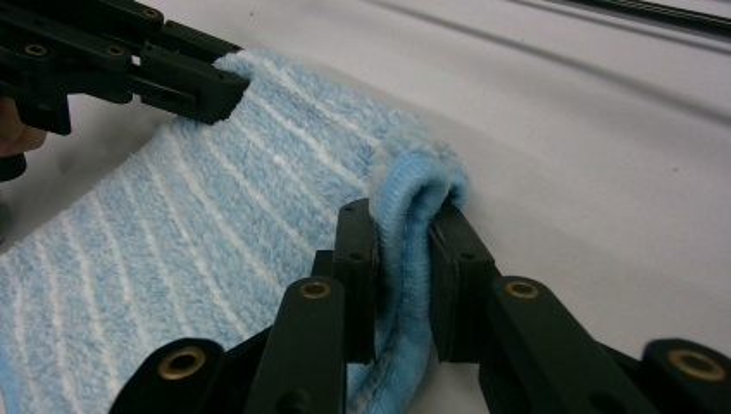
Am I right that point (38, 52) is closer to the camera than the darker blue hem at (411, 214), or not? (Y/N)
N.
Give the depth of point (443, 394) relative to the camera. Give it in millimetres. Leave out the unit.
86
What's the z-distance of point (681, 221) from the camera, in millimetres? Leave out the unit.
94
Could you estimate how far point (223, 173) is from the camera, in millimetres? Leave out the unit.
133
